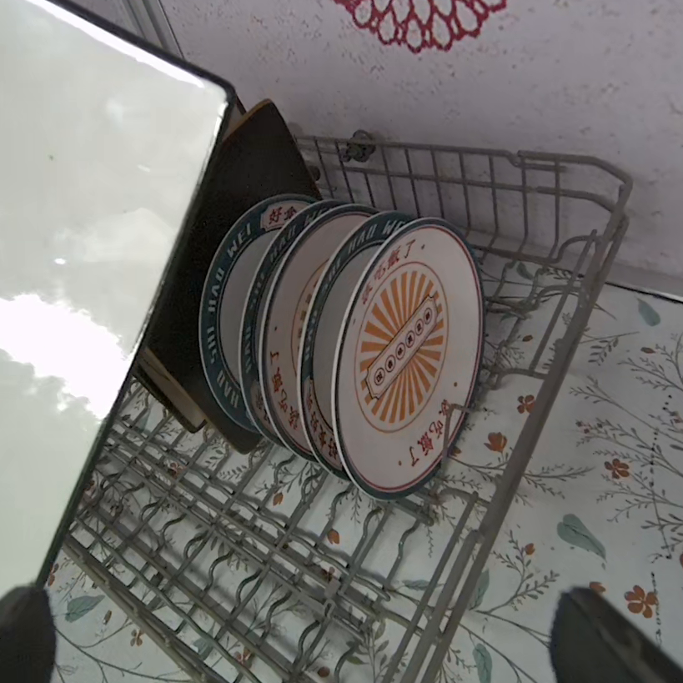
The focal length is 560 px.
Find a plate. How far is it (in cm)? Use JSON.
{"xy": [407, 361], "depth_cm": 39.2}
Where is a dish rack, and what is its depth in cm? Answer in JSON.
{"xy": [302, 590], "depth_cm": 39.7}
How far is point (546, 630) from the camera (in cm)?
33.9
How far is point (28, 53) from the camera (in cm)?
18.3
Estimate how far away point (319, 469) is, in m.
0.451
